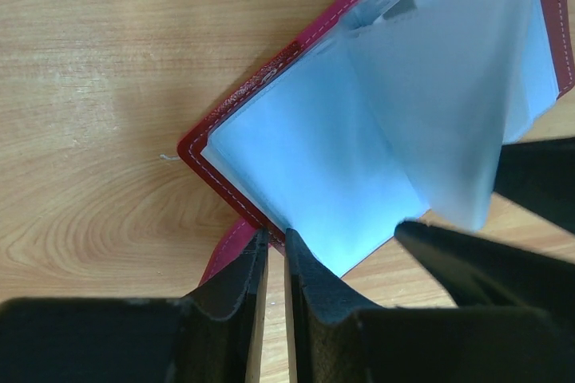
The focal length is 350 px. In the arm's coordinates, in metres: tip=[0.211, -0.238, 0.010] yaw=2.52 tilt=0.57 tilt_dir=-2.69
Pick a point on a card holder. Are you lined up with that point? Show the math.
Card holder: at (353, 140)
Where the gripper would land: (272, 230)
Gap right in the image ≈ 0.032 m
Gap up in the image ≈ 0.041 m
Image right, in the arm's axes = (cos(yaw), sin(yaw)) = (cos(2.52), sin(2.52)) = (-0.813, 0.582)
Image up, in the arm's axes = (-sin(yaw), cos(yaw)) = (-0.582, -0.813)
Move = gap right × image right + gap up × image up = 0.032 × (-0.813, 0.582) + 0.041 × (-0.582, -0.813) = (-0.050, -0.015) m
Target = tip + move = (0.211, -0.238) + (-0.050, -0.015) = (0.161, -0.253) m
Distance to move = √((-0.050)² + (-0.015)²) = 0.052 m
Lined up (within 0.02 m)? 0.052 ≥ 0.02, so no
